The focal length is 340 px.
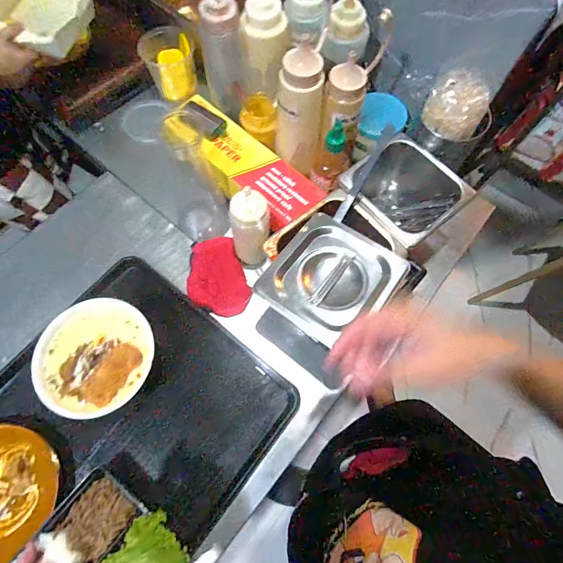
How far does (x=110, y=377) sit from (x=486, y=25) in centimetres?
81.2

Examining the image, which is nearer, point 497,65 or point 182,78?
point 497,65

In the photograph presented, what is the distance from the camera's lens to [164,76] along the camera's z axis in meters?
0.789

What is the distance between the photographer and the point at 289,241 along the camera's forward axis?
0.518 meters

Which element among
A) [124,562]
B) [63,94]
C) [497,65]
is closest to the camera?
[124,562]

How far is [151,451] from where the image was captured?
0.526 metres

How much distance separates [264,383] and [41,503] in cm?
37.1

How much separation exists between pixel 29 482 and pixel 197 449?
254 mm

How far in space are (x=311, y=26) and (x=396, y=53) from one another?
7.44 inches

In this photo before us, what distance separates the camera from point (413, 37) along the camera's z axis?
2.037 feet

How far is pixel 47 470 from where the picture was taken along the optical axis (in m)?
0.520

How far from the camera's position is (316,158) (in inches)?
23.88

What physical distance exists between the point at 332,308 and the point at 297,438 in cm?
23.7

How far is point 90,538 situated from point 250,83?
2.559ft

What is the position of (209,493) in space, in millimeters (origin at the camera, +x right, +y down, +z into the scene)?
(-109, 320, 514)

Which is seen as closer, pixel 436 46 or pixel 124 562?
pixel 124 562

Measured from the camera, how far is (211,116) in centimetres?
63.9

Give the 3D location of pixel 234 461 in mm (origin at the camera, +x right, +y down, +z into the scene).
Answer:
(-75, 287, 540)

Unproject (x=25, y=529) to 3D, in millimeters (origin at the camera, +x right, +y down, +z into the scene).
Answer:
(-380, 368, 505)

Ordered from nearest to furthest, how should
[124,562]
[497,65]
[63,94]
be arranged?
[124,562] < [497,65] < [63,94]

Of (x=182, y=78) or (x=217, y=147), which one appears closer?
(x=217, y=147)

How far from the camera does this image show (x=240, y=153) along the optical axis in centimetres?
62.8

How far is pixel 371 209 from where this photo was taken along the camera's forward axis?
0.551 meters
